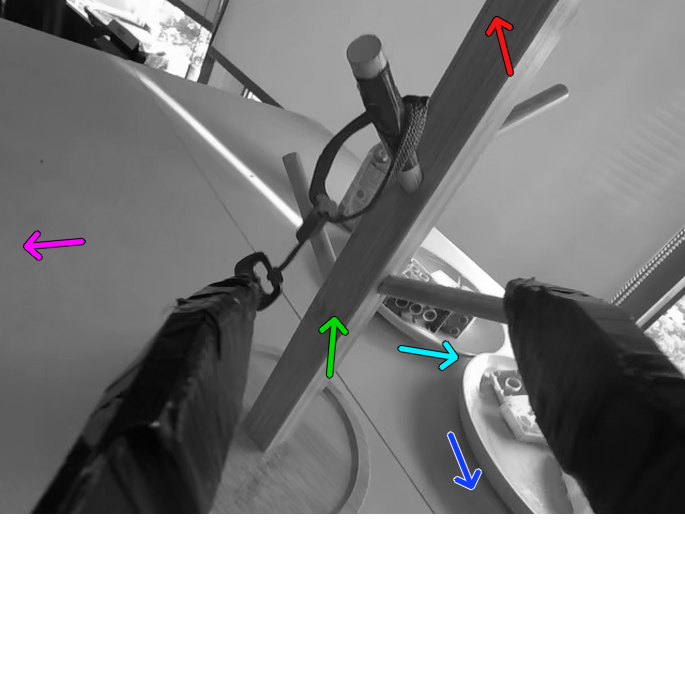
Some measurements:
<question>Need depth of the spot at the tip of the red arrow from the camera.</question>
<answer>0.134 m</answer>
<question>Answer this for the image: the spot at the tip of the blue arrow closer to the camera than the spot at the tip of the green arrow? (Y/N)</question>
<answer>N</answer>
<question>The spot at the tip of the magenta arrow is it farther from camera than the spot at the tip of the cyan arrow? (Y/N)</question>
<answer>N</answer>
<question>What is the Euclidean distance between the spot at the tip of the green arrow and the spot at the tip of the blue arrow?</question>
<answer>0.182 m</answer>
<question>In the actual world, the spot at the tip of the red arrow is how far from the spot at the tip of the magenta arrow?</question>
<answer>0.280 m</answer>
